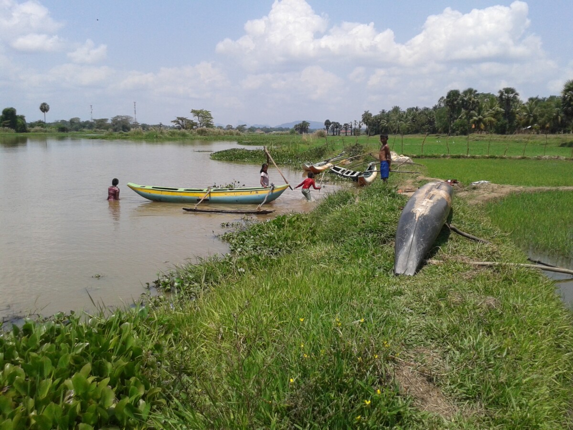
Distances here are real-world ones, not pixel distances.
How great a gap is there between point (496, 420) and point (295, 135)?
62.4 meters

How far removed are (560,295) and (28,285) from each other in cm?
751

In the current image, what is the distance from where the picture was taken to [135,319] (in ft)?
12.1

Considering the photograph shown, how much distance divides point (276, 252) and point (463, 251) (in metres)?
3.01

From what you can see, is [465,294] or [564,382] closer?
[564,382]

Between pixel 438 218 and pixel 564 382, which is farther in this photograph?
pixel 438 218

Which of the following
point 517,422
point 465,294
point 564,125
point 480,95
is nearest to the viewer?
point 517,422

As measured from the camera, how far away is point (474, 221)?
7.45 meters

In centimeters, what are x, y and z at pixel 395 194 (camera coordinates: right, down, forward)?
(212, -40, 835)

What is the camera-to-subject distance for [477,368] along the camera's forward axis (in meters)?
3.13

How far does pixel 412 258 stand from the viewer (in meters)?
5.39

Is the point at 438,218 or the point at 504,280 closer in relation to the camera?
the point at 504,280

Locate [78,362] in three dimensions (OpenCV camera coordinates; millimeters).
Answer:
(-1451, 1028, 2986)

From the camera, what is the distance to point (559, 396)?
3.20 m

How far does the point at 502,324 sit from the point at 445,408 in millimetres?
1375

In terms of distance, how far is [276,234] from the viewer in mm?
7859

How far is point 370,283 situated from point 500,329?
1397 mm

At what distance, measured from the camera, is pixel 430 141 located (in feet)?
147

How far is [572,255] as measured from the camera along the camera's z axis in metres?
6.93

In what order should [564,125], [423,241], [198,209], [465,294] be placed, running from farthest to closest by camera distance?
[564,125] > [198,209] > [423,241] > [465,294]

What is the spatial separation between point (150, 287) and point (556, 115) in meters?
48.4

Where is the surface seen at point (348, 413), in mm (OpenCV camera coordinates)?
(375, 1200, 2594)

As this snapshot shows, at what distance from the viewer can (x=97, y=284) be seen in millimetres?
6770
